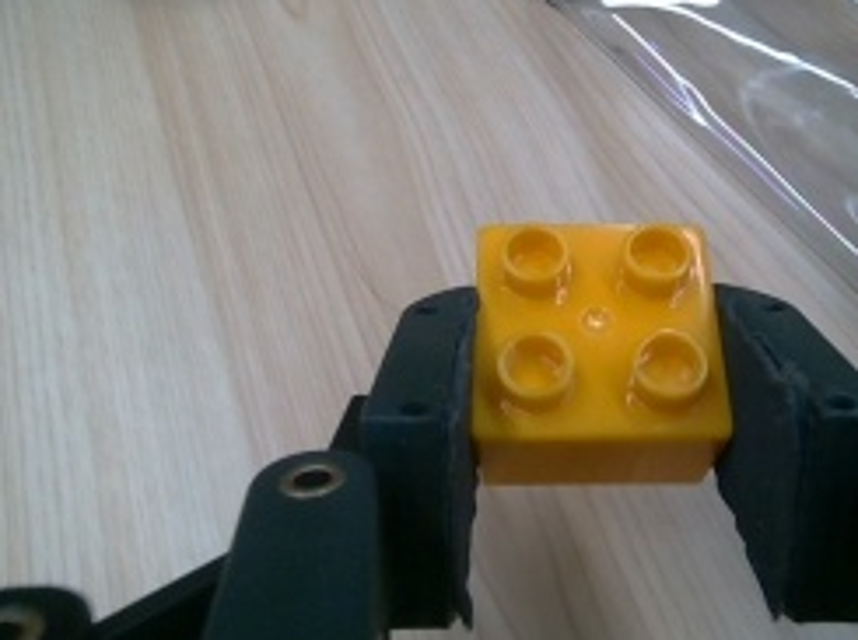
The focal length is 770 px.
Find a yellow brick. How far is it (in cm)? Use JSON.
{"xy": [600, 379], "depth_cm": 8.2}
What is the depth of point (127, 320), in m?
0.157
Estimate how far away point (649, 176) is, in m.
0.182
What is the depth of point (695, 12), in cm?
21.5
